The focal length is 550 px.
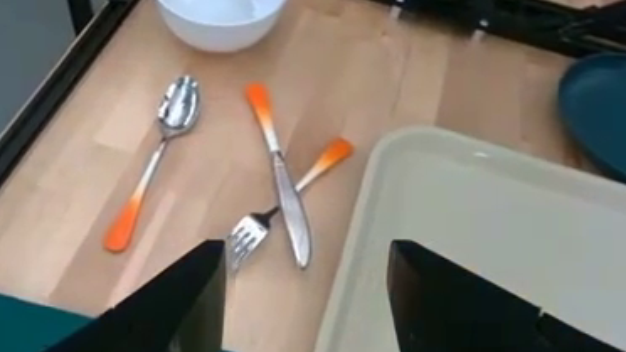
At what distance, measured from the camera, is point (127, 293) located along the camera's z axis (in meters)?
0.452

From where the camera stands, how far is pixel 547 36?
2.341ft

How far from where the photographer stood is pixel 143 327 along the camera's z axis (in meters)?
0.067

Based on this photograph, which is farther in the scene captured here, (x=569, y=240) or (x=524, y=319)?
(x=569, y=240)

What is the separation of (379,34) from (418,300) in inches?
25.09

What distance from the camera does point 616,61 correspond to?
697 mm

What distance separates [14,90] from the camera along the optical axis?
1580 millimetres

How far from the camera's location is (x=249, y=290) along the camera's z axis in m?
0.474

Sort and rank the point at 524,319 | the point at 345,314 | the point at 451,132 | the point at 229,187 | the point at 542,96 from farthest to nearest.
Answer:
the point at 542,96 → the point at 451,132 → the point at 229,187 → the point at 345,314 → the point at 524,319

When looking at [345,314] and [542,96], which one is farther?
[542,96]

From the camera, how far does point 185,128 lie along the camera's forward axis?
0.552m

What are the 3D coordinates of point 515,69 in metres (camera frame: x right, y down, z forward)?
(0.242, -0.129, 0.695)

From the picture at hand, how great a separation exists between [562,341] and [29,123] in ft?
1.814

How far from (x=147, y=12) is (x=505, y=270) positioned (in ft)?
1.605

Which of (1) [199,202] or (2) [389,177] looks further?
(2) [389,177]

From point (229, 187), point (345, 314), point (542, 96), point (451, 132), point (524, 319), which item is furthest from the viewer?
point (542, 96)

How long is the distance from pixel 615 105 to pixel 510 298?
0.683 meters

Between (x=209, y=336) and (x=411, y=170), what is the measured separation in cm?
50.3

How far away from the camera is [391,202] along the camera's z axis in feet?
1.810

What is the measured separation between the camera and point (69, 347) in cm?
6.1

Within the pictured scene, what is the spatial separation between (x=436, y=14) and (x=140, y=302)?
694 millimetres

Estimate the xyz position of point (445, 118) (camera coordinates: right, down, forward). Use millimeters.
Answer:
(144, -64, 630)

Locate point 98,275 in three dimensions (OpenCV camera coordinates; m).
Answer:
(-0.187, 0.087, 0.456)
